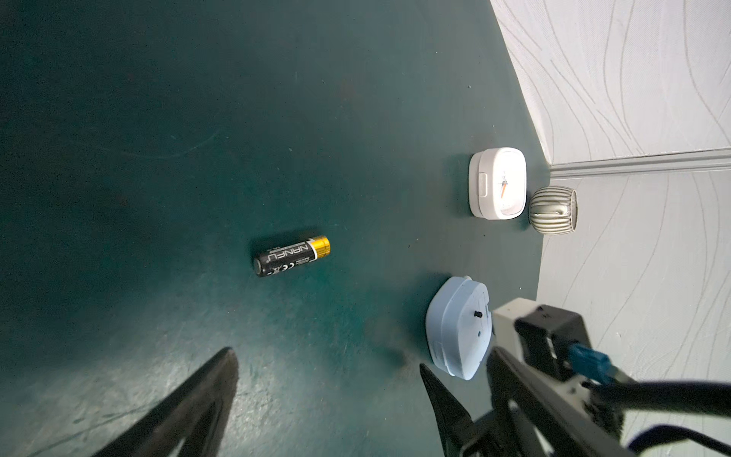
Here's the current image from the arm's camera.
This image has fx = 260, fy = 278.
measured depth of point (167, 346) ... 12.2 cm
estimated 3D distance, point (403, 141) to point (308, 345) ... 18.2 cm
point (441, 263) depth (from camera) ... 30.3 cm
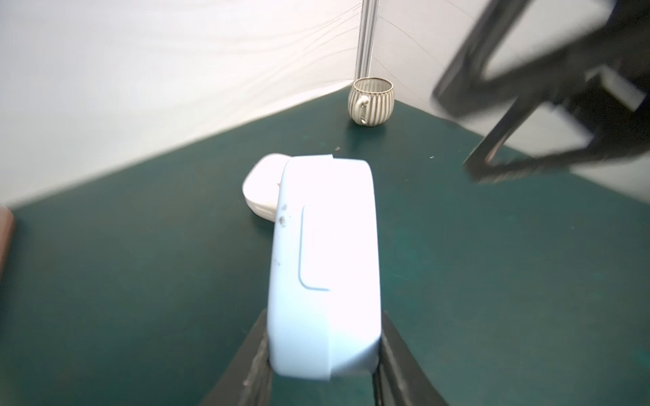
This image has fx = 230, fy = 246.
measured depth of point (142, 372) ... 20.4 cm
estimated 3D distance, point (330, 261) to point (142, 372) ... 24.4 cm
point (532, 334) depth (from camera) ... 22.5 cm
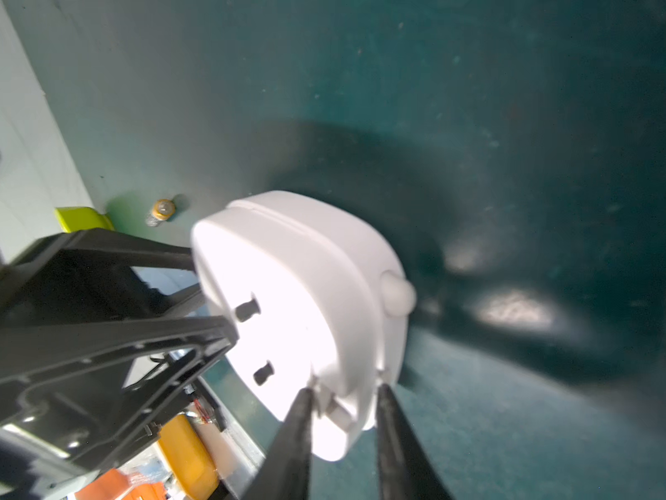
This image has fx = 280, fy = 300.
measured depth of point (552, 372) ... 8.4 cm
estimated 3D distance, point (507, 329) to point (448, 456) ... 7.0 cm
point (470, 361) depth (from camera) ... 10.1 cm
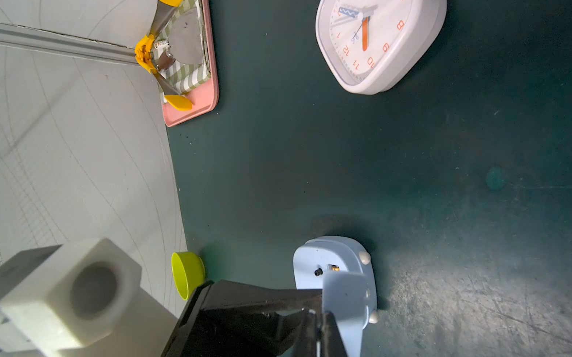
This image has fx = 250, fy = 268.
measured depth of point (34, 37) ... 59.7 cm
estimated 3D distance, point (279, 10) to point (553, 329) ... 39.6 cm
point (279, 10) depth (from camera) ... 32.5 cm
